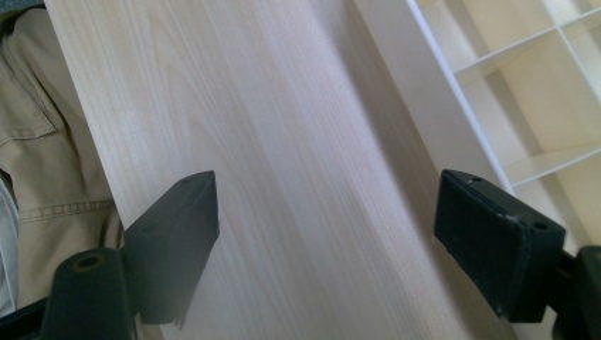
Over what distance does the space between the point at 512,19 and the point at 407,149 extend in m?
0.086

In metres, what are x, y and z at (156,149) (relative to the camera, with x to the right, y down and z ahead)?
(-0.097, -0.014, 0.208)

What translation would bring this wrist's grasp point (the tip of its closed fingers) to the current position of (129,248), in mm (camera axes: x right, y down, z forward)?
(-45, 10, -48)

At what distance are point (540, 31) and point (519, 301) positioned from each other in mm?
131

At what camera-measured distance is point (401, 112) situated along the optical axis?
192 millimetres

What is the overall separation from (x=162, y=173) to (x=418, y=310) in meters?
0.184

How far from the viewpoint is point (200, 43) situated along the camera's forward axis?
210 millimetres

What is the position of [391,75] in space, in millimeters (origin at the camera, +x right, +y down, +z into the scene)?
(55, -57, 186)

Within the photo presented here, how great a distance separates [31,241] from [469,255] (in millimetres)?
324

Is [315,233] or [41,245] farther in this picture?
[41,245]

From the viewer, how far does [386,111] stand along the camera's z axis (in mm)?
193

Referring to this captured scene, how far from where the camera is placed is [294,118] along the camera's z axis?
19.9 centimetres

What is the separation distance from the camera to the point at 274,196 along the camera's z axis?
19.7 centimetres

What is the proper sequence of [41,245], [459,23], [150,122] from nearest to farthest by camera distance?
[459,23]
[150,122]
[41,245]

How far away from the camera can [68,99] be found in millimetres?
299

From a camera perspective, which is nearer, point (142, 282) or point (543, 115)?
point (142, 282)

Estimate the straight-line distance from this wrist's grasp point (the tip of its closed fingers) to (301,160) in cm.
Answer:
8.6

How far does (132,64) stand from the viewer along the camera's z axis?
0.215 metres

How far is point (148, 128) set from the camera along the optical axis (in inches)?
8.26

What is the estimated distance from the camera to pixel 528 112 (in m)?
0.175

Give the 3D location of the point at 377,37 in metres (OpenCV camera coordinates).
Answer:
(0.045, -0.077, 0.178)

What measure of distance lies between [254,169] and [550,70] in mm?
167

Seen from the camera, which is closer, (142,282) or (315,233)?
(142,282)

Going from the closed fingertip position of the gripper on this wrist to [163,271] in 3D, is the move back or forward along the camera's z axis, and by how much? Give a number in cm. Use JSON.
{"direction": "back", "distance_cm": 4.7}

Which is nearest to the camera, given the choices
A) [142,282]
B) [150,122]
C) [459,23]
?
[142,282]

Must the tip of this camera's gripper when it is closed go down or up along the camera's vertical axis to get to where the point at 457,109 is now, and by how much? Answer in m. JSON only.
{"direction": "up", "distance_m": 0.029}

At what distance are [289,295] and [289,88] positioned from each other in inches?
5.18
